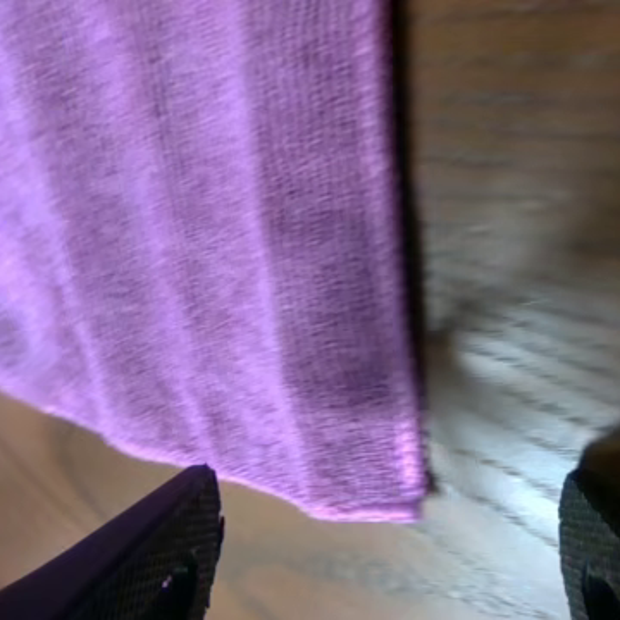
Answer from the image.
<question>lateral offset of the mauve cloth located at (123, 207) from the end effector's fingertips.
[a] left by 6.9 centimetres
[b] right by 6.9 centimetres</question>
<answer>a</answer>
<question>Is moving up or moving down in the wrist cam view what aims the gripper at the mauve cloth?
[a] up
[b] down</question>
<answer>a</answer>
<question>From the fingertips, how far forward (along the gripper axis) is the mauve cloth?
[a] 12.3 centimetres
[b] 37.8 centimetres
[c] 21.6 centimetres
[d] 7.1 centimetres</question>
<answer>d</answer>
